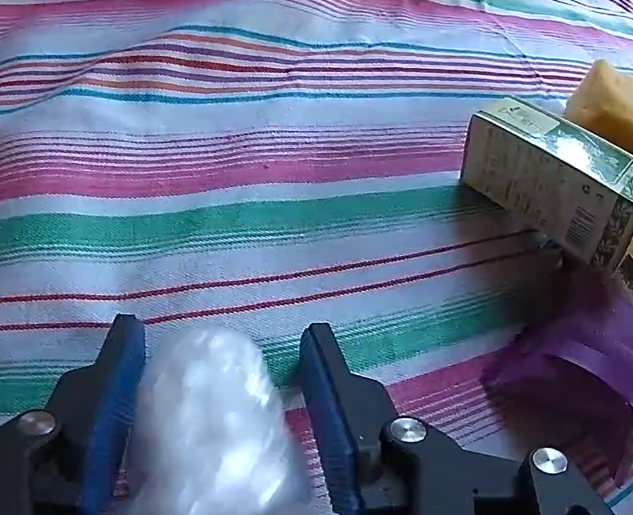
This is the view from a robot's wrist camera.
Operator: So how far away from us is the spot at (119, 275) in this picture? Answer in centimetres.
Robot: Roughly 12.6 cm.
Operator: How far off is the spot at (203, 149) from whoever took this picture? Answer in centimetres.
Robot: Somewhere near 15.4 cm.
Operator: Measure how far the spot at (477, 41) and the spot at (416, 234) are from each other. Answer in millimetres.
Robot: ~139 mm
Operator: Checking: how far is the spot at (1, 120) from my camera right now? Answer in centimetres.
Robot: Somewhere near 13.6 cm.
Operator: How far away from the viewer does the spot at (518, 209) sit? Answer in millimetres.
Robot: That's 167 mm.
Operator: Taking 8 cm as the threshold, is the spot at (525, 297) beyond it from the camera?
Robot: yes
